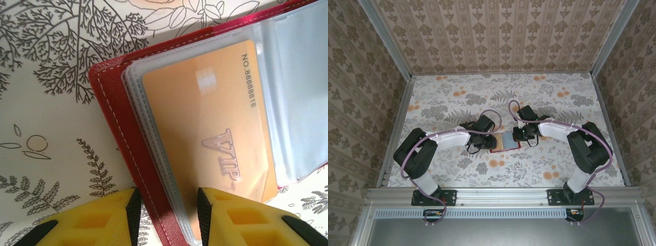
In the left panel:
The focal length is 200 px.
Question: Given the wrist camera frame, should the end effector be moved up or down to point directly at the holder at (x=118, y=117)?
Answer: up

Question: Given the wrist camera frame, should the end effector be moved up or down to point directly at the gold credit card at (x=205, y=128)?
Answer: up

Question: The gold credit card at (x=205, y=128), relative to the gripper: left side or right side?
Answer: right

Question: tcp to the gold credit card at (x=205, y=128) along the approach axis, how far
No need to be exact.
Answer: 1 cm

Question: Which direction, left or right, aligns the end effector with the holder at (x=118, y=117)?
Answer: left

